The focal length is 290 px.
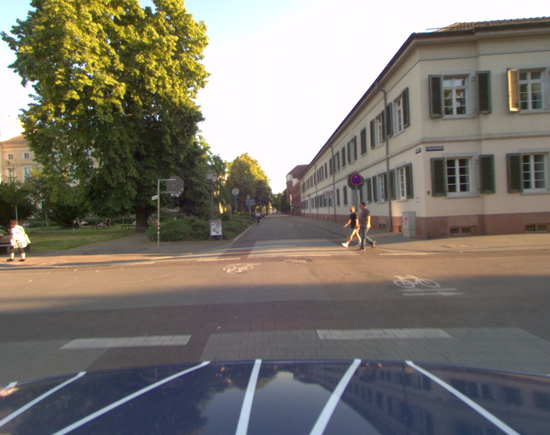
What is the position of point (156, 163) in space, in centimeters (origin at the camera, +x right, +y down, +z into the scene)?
(-905, -408, 2173)

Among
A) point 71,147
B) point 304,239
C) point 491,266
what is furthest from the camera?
point 71,147

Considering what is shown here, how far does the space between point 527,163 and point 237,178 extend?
51856 millimetres

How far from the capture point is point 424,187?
503 inches

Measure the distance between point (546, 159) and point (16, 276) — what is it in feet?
67.2

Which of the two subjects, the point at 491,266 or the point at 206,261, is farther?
the point at 206,261

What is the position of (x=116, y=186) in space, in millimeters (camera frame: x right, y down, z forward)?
(-11244, -2218, 20000)

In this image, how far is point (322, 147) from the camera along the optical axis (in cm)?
3332

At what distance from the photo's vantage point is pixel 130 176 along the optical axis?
19715 mm

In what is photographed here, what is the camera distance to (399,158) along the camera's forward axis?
14994 millimetres

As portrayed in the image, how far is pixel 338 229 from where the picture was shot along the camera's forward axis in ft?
70.5

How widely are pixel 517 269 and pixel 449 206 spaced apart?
19.9 ft

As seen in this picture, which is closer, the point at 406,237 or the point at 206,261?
the point at 206,261

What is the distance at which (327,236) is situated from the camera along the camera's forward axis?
18.7 metres

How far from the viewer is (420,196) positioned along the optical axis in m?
13.2

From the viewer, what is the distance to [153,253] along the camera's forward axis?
12987 millimetres

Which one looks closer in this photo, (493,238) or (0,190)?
(493,238)

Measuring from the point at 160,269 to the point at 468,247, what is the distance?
10.7 meters

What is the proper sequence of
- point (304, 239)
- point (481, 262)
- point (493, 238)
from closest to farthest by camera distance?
point (481, 262), point (493, 238), point (304, 239)

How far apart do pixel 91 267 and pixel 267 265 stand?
6.76 m

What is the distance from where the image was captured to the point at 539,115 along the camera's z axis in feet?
41.4

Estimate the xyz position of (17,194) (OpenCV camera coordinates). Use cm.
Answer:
(-1906, -168, 2052)

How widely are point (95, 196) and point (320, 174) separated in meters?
25.8
